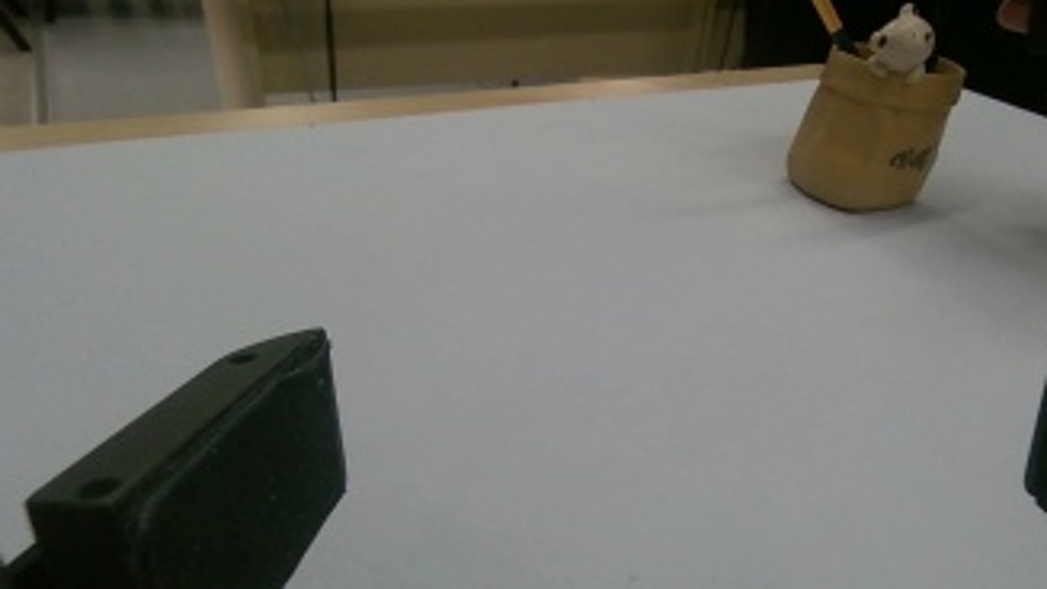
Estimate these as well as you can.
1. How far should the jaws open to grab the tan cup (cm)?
Roughly 7.5cm.
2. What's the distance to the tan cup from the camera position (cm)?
Roughly 36.8cm.
